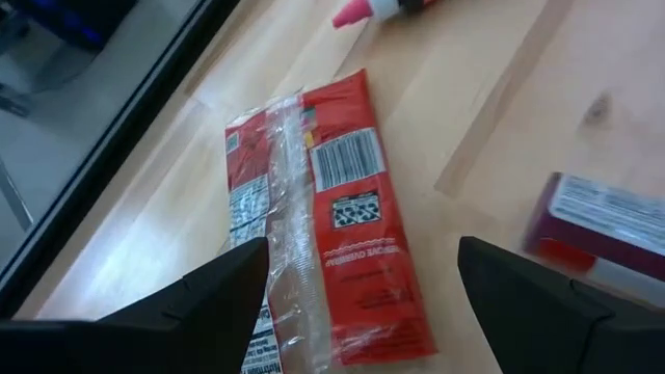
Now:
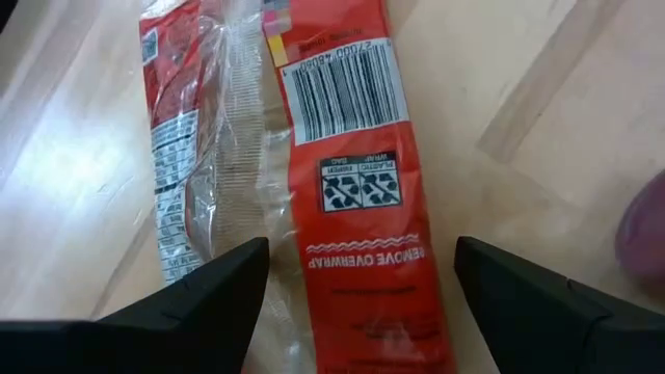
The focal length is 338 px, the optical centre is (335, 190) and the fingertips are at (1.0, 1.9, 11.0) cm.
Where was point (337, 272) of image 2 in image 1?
[343, 266]
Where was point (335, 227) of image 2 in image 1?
[341, 237]
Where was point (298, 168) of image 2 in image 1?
[319, 205]
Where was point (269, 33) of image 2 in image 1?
[304, 131]
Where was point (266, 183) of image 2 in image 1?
[300, 216]
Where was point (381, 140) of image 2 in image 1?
[369, 185]
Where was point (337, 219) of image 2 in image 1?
[342, 232]
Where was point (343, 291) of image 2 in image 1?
[346, 275]
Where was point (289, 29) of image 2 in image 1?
[315, 127]
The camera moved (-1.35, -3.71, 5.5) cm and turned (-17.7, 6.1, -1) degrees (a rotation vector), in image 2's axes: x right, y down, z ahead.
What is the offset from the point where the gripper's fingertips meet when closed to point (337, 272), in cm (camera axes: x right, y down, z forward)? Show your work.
In image 1: (343, 266)
Lens distortion: small
Corrected for the turn = (343, 266) rotated by (17.7, -6.1, 1) degrees = (306, 160)
Parallax in y = 160 − 272 = -112 px
Pixels from centre = 160 − 190 = -30 px
Depth = (focal length × move down − pixels from centre × move ahead) ÷ parallax = (338 × (-3.71) − (-30) × 5.5) ÷ (-112) = (-1253.98 − (-165)) ÷ (-112) = -1088.98 ÷ (-112) = 9.7 cm
Right of the camera = (x − centre x) × depth ÷ focal length = (337 − 335) × 9.7 ÷ 338 = 0.1 cm
Down from the camera = (y − centre y) × depth ÷ focal length = (272 − 190) × 9.7 ÷ 338 = 2.4 cm
From the fingertips = (right, down, depth) − fingertips = (0.1, 2.4, 9.7) − (1.0, 1.9, 11.0) = (-0.9, 0.5, -1.3) cm
Would the fingertips close on that exact spot? yes
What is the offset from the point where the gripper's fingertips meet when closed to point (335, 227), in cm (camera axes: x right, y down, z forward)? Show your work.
In image 1: (341, 237)
Lens distortion: small
Corrected for the turn = (341, 237) rotated by (17.7, -6.1, 1) degrees = (305, 131)
Parallax in y = 131 − 227 = -96 px
Pixels from centre = 131 − 190 = -59 px
Depth = (focal length × move down − pixels from centre × move ahead) ÷ parallax = (338 × (-3.71) − (-59) × 5.5) ÷ (-96) = (-1253.98 − (-324.5)) ÷ (-96) = -929.48 ÷ (-96) = 9.7 cm
Right of the camera = (x − centre x) × depth ÷ focal length = (335 − 335) × 9.7 ÷ 338 = 0.0 cm
Down from the camera = (y − centre y) × depth ÷ focal length = (227 − 190) × 9.7 ÷ 338 = 1.1 cm
From the fingertips = (right, down, depth) − fingertips = (0.0, 1.1, 9.7) − (1.0, 1.9, 11.0) = (-1.0, -0.8, -1.3) cm
Would the fingertips close on that exact spot? maybe
